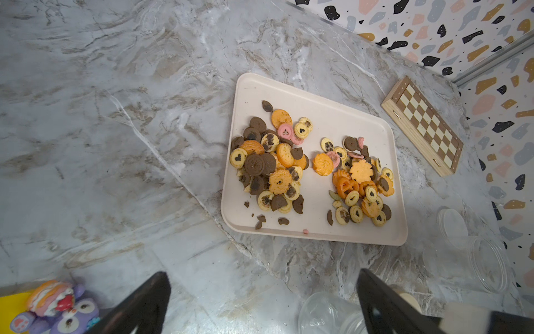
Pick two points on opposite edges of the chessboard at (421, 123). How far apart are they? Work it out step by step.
Physical size: about 24.8 cm
Edge pixels: (392, 88), (457, 166)
Apparent size = sqrt((457 - 392)^2 + (166 - 88)^2) = 102 px
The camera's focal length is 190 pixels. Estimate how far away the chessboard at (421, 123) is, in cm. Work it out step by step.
Depth = focal length * physical size / apparent size = 190 * 24.8 / 102 = 46.2 cm
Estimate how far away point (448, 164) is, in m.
0.46
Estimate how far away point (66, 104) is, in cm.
24.3
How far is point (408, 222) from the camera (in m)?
0.41
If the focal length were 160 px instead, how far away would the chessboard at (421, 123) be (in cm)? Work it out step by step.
Depth = focal length * physical size / apparent size = 160 * 24.8 / 102 = 38.9 cm
